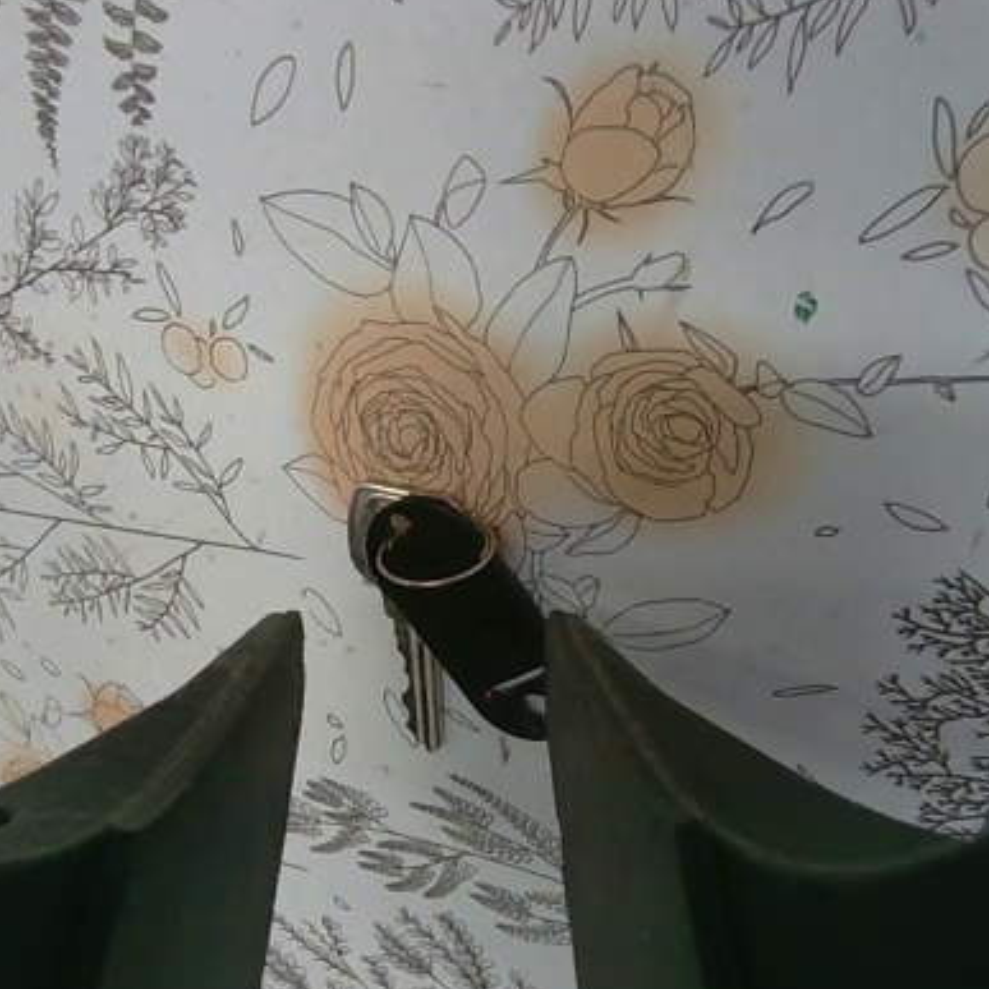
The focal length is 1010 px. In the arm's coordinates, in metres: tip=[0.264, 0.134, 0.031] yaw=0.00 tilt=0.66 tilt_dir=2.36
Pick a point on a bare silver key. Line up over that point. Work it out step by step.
Bare silver key: pixel (425, 681)
Going straight down, the gripper lands at: (466, 593)
Error right in the image ~ -0.012 m
Error up in the image ~ -0.025 m
Image right, in the arm's axes = (cos(yaw), sin(yaw)) = (cos(0.00), sin(0.00)) = (1.000, 0.000)
Image up, in the arm's axes = (-sin(yaw), cos(yaw)) = (0.000, 1.000)
Move = error right * image right + error up * image up = -0.012 * (1.000, 0.000) + (-0.025) * (0.000, 1.000) = (-0.012, -0.025) m
New position = tip + move = (0.264, 0.134) + (-0.012, -0.025) = (0.252, 0.109) m
Distance to move = sqrt((-0.012)**2 + (-0.025)**2) = 0.028 m
Lined up to begin with (within 0.02 m)? 0.028 >= 0.02, so no
